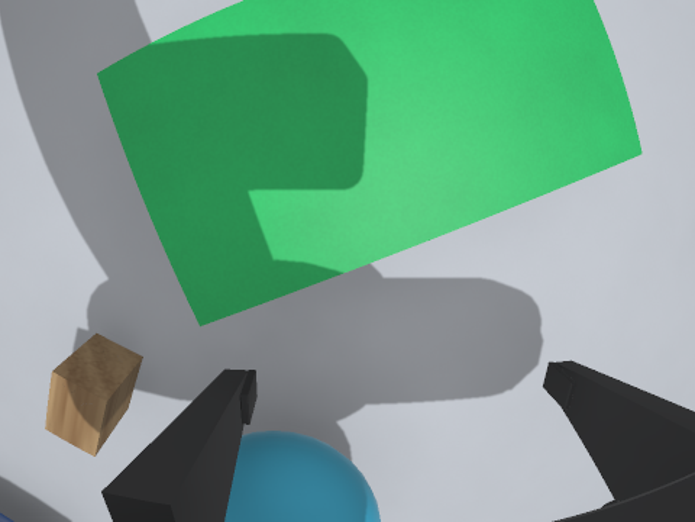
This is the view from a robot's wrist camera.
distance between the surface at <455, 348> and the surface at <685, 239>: 12.0cm
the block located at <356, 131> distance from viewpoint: 8.0cm
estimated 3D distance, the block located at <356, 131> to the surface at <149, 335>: 9.7cm
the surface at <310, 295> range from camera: 12.6cm
